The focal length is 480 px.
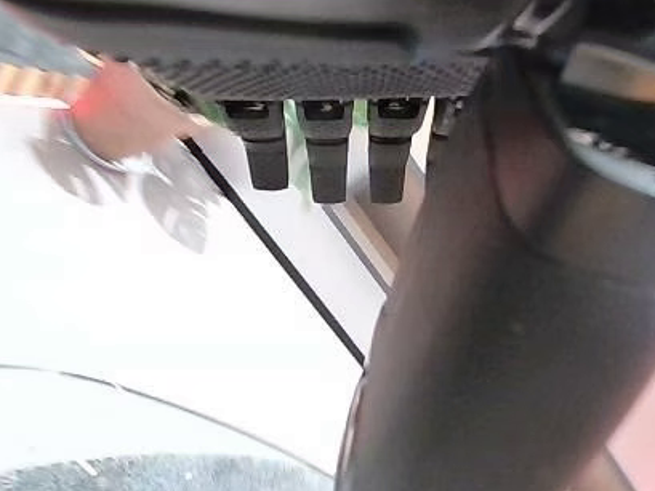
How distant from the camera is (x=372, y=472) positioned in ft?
0.279

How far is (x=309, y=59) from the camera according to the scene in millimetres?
65

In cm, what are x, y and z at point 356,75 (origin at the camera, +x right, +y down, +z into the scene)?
(0.5, -2.7, 7.6)

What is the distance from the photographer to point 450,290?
61mm

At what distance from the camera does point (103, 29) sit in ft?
0.203

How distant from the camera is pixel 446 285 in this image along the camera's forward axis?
0.201 feet

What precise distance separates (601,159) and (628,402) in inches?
1.40

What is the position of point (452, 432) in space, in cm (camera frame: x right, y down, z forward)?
(1.8, 2.7, 7.0)

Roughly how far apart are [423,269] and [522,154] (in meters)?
0.022

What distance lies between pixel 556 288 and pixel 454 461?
0.115 feet

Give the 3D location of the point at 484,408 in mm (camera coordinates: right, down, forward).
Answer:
(21, 22, 66)

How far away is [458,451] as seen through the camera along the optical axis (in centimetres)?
7.2

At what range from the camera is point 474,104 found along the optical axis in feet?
0.193

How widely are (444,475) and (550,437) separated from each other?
18 mm

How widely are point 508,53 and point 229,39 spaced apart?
0.113 ft

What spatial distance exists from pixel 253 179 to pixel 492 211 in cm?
11.4

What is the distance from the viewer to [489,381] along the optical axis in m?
0.063

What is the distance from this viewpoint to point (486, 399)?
2.55 inches
